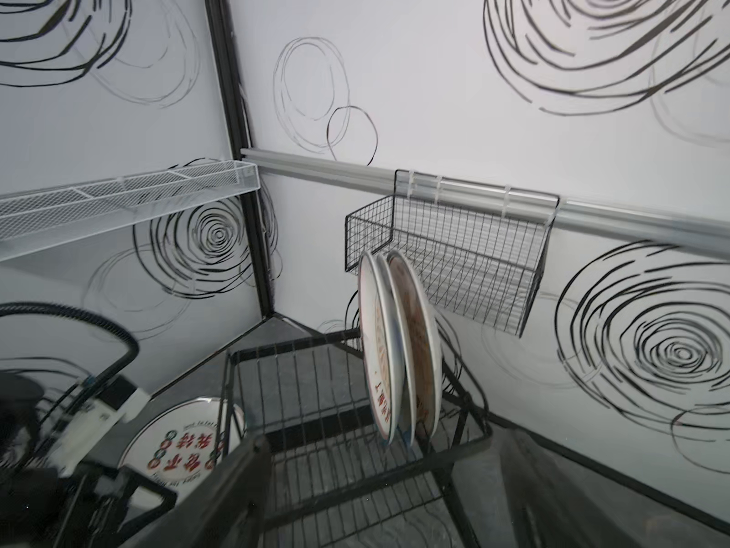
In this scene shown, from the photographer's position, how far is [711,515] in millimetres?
469

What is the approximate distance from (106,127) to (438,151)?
568 millimetres

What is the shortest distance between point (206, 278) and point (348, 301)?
34.9 cm

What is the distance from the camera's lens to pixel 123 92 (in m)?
0.557

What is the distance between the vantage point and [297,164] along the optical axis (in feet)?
2.149

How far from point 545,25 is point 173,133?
2.180ft

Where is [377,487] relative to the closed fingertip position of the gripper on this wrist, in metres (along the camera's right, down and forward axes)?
(0.007, 0.132, 0.187)

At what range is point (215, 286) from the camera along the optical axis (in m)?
0.798

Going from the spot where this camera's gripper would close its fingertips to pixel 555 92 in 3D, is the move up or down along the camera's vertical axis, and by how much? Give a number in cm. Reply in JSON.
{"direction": "up", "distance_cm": 27.9}

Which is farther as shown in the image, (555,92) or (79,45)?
(79,45)

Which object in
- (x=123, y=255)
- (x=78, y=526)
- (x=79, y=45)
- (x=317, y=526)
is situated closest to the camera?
(x=78, y=526)

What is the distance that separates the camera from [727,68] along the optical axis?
0.999 ft

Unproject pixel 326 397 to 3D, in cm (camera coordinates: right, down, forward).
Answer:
(-7.9, 24.4, 65.9)

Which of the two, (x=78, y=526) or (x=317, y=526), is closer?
(x=78, y=526)

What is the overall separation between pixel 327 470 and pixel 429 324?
1.291 ft

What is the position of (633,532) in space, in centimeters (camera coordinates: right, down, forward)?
(40.9, 36.7, 44.1)

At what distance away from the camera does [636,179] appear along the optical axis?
0.378m

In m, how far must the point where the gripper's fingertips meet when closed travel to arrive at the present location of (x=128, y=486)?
0.359

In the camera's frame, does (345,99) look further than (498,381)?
No

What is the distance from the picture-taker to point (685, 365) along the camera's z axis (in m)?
0.426

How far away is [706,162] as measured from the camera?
1.103 feet

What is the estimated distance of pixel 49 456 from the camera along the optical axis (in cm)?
31.6

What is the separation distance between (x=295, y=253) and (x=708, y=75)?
78.2 centimetres

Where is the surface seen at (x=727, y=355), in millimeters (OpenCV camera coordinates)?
(504, 106, 394)

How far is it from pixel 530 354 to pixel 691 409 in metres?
0.231

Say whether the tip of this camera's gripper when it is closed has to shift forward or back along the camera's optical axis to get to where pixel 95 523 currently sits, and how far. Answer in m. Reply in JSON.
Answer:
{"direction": "forward", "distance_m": 0.207}

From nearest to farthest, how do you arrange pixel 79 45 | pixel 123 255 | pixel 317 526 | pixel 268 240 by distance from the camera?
pixel 317 526 < pixel 79 45 < pixel 123 255 < pixel 268 240
